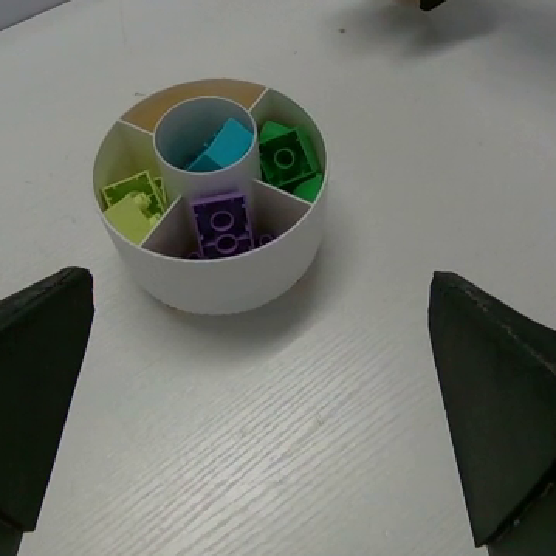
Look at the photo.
- tool tip to the purple lego near <220, 216> along axis: 14.5 cm
- fingertip approach offset of the green lego near <288, 161>: 20.3 cm
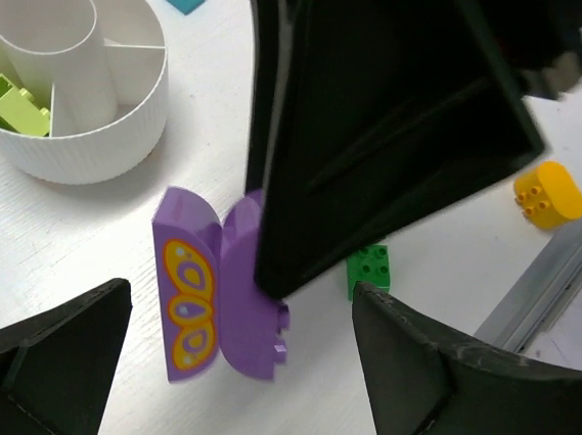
- tool tip to the round white divided dish near <96, 70> along axis: 18.2 cm
